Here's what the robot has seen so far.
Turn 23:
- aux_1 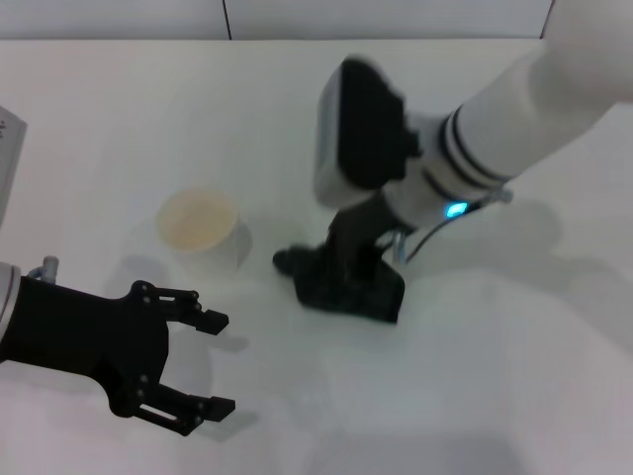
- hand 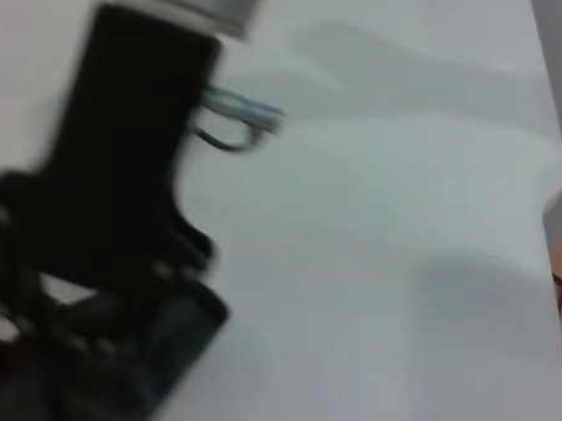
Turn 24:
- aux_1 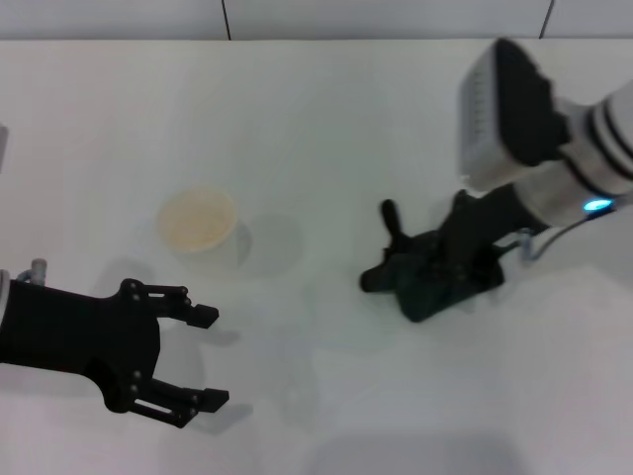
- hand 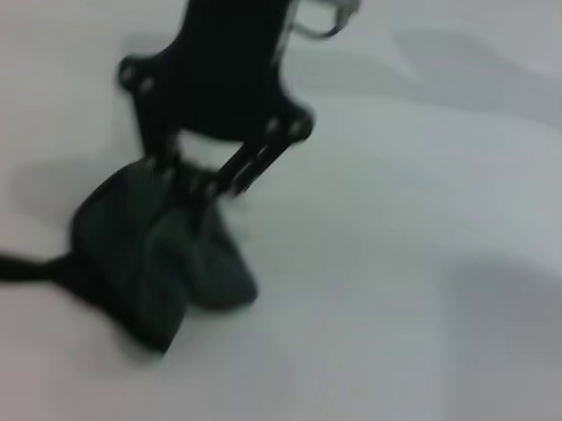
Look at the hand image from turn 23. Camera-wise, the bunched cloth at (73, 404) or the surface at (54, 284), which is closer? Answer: bunched cloth at (73, 404)
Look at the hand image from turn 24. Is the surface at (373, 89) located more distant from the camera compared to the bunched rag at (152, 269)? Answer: yes
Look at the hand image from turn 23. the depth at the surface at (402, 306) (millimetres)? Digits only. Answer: 389
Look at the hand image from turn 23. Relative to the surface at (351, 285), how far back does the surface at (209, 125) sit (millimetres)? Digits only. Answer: 88
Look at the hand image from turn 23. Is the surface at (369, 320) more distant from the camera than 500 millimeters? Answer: no
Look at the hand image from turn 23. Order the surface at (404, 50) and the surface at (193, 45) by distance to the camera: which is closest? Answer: surface at (193, 45)
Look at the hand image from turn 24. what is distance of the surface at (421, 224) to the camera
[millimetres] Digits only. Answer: 442
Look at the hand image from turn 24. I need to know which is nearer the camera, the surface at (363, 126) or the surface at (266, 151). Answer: surface at (266, 151)
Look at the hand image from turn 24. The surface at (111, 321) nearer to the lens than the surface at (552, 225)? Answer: yes
